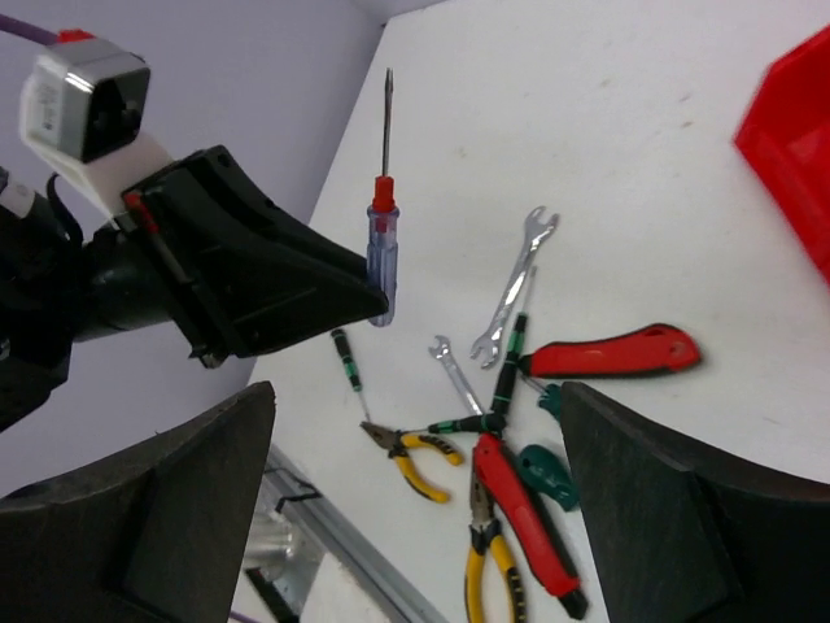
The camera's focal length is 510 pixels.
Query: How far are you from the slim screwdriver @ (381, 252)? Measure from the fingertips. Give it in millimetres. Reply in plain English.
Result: The slim screwdriver @ (381, 252) sits 124 mm from the gripper's fingertips.
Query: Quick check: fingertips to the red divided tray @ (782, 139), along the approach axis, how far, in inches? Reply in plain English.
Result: Only counting the approach direction, the red divided tray @ (782, 139) is forward of the fingertip plane by 9.5 in.
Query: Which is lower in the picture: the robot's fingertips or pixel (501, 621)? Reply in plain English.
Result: In the picture, pixel (501, 621) appears lower than the robot's fingertips.
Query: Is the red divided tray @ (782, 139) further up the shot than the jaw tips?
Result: Yes.
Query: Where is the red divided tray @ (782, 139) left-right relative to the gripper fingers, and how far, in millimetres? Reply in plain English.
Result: The arm's lateral step to align the jaws with the red divided tray @ (782, 139) is 256 mm right.
